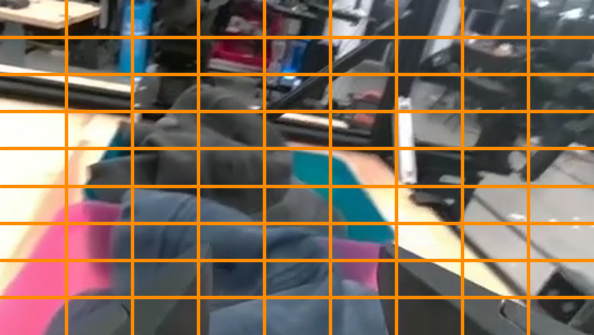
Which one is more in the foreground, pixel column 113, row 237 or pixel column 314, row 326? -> Pixel column 314, row 326.
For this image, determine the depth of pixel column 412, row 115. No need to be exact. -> Approximately 0.79 metres.
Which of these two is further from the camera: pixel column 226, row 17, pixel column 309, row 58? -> Pixel column 309, row 58.
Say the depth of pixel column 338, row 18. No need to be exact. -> Approximately 3.60 metres.
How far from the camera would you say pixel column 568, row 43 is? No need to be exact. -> Approximately 0.81 metres.
